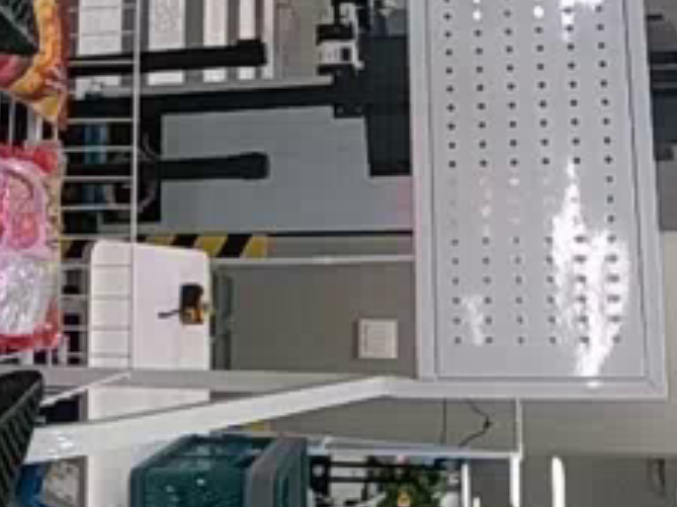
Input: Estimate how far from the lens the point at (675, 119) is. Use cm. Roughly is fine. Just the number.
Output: 149
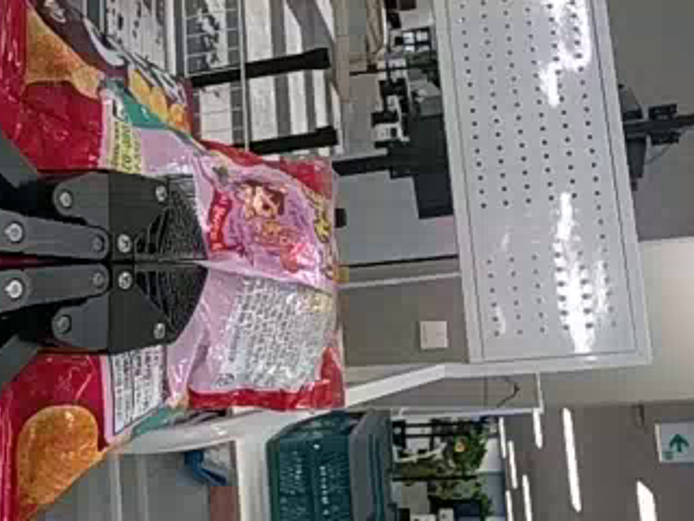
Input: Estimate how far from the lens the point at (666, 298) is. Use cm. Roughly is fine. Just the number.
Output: 195
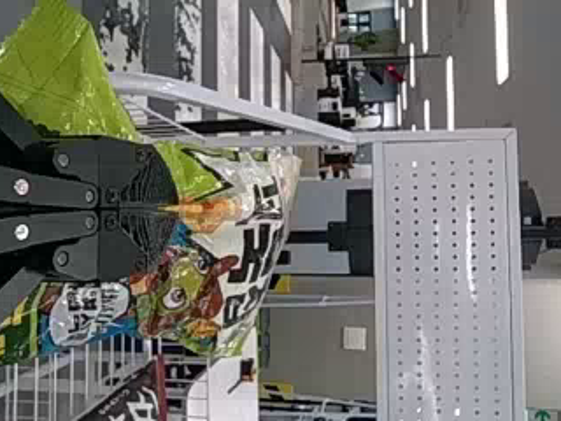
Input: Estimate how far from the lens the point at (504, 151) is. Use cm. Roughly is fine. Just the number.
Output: 48
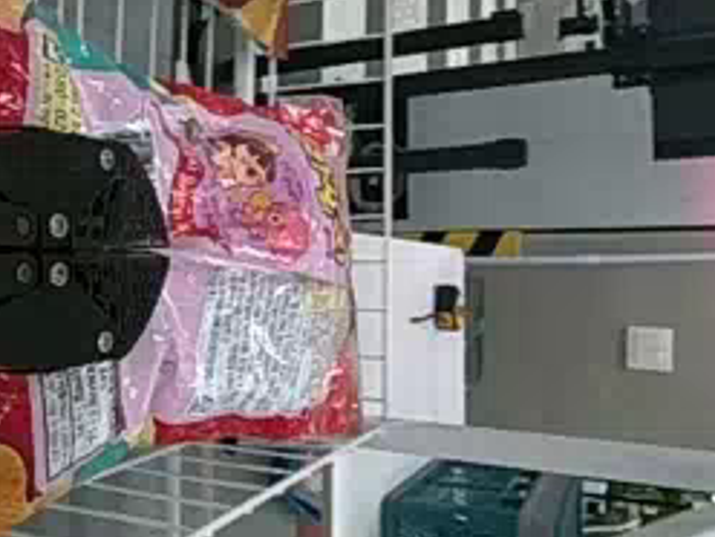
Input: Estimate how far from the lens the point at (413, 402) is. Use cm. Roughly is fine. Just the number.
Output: 105
